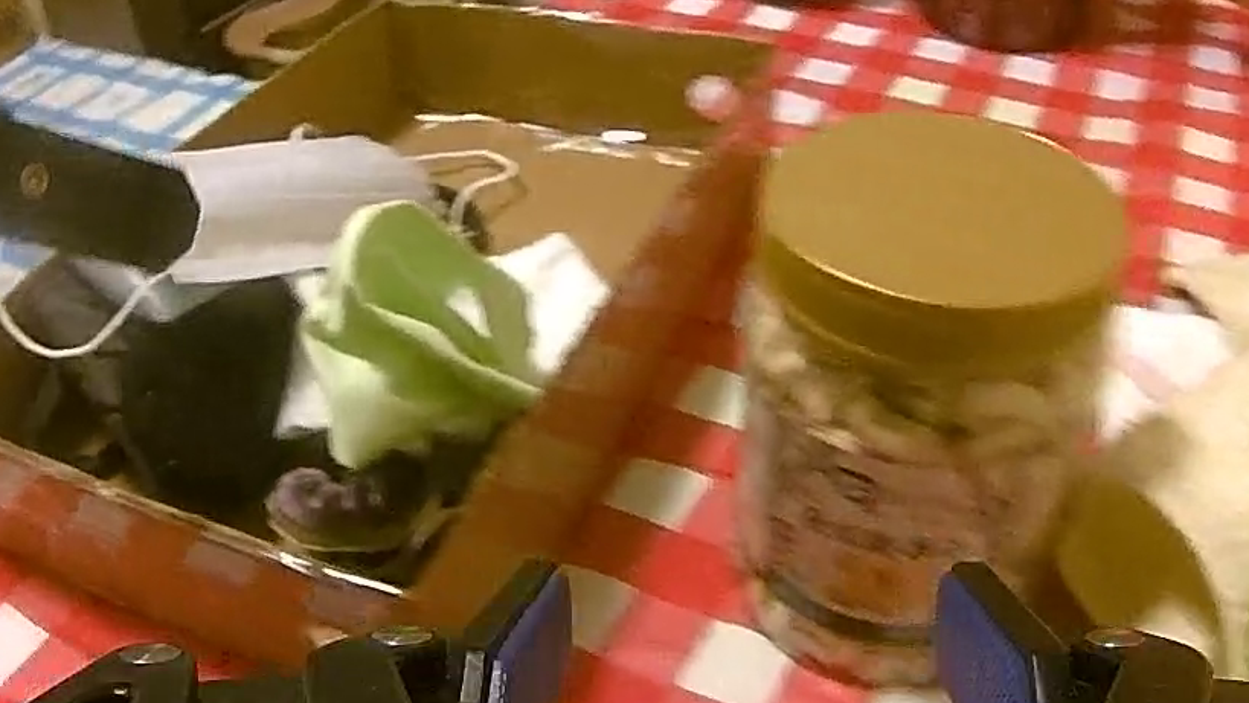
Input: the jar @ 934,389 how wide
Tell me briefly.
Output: Somewhere near 9.0 cm.
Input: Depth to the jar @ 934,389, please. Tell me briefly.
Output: 26.2 cm from the camera.
